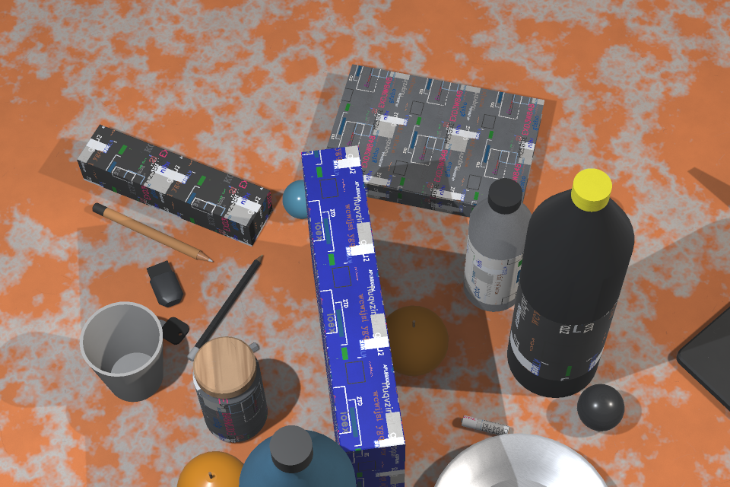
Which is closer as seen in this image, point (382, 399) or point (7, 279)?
point (382, 399)

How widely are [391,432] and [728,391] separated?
1.275ft

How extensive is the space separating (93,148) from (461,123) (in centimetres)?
38.1

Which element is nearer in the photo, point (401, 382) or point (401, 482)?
point (401, 482)

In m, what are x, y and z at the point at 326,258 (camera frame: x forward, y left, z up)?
(1.193, 0.032, -0.013)

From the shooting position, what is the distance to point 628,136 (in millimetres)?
1491

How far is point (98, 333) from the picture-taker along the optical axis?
4.326 feet

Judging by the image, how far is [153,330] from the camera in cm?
132.0

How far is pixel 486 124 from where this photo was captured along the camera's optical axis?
1469 mm

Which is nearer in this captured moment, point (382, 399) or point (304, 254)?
point (382, 399)

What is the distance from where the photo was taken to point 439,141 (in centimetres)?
146.0

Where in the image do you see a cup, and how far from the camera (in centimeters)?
(125,349), 136.2 centimeters

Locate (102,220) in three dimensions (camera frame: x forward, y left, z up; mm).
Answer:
(1450, 270, 24)

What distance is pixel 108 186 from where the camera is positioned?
146.2 cm

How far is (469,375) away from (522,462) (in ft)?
0.338

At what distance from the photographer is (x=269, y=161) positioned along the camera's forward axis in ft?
4.863

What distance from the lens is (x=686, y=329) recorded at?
137.8 cm

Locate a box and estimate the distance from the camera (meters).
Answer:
[353, 318], 1.164 meters
